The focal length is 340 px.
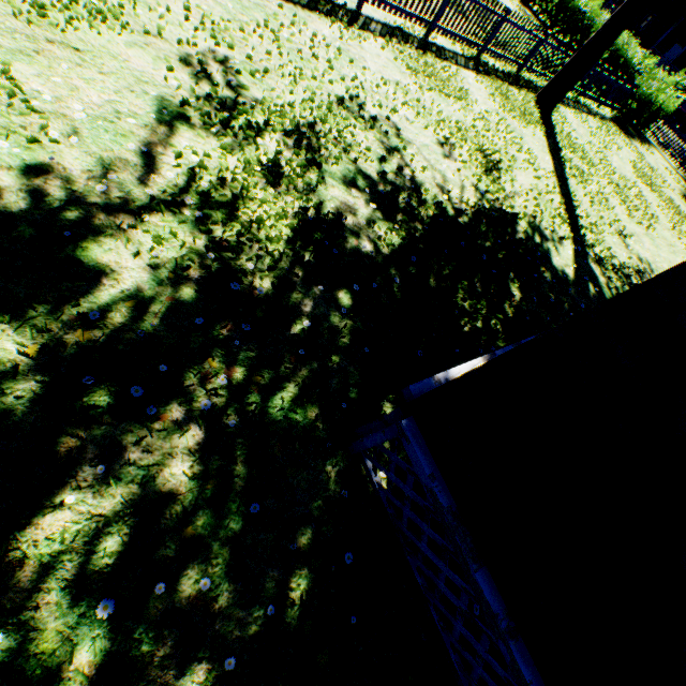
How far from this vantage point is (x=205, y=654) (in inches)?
88.7

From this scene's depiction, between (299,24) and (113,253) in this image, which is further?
(299,24)

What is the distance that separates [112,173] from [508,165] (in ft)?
27.3

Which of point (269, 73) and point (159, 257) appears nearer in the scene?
point (159, 257)

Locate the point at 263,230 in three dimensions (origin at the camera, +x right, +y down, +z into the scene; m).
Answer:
(-0.95, -1.33, 4.07)

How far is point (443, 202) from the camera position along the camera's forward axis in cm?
611

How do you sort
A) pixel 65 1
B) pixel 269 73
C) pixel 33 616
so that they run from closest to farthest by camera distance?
pixel 33 616, pixel 65 1, pixel 269 73

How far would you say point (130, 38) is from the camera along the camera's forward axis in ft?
14.9

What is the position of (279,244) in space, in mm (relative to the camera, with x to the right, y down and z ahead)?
(-744, -1145, 4004)

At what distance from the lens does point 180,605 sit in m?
2.31

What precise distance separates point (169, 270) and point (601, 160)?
1601 cm

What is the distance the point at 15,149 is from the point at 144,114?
1.48m

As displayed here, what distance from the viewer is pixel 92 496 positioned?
7.73 ft

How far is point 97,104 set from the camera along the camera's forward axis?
3.83m

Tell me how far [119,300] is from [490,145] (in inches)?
358

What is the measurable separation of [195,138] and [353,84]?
4.12 metres

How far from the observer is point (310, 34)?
22.6 feet

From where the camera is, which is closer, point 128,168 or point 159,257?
point 159,257

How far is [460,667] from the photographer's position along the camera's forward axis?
2.79m

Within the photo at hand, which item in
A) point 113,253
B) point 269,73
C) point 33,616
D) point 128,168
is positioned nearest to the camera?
point 33,616

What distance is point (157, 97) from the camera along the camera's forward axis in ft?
14.1

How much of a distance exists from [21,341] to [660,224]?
17.6 metres

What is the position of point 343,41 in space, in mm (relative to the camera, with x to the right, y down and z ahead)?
(12, -6553, 7449)
